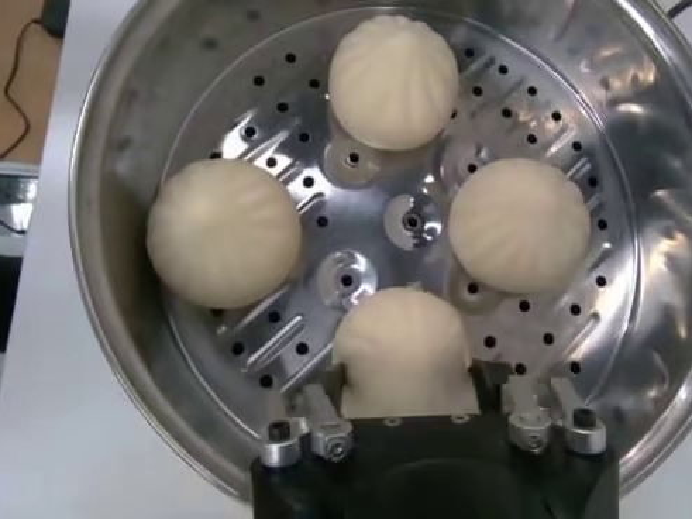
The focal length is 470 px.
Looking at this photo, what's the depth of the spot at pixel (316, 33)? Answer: 27.7 cm
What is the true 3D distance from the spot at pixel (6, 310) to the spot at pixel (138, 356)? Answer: 79.6 cm
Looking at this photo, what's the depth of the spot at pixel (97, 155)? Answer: 20.4 cm
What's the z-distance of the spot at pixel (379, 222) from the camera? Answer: 26.2 cm
